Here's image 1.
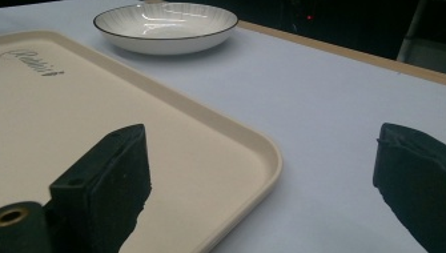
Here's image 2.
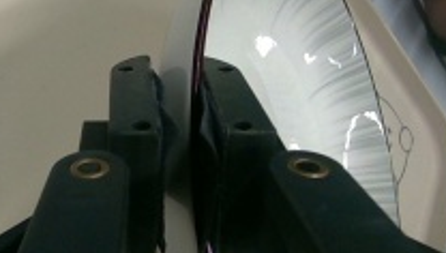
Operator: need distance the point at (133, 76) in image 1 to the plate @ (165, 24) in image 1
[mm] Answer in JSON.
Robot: {"value_mm": 197}
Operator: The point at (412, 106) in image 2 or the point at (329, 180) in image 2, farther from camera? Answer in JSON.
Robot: {"value": "point at (412, 106) in image 2"}
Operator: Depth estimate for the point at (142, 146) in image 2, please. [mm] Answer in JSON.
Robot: {"value_mm": 82}
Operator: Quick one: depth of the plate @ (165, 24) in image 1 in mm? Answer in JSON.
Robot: {"value_mm": 439}
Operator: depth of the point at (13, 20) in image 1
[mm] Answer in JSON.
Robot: {"value_mm": 436}
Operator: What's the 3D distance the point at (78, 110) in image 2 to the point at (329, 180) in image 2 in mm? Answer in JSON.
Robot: {"value_mm": 105}
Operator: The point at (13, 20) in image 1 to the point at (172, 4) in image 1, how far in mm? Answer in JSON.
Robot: {"value_mm": 234}
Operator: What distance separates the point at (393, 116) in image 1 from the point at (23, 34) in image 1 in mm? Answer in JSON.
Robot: {"value_mm": 424}
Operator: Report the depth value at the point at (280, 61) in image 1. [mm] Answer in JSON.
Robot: {"value_mm": 340}
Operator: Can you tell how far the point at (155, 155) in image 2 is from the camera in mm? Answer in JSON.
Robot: {"value_mm": 83}
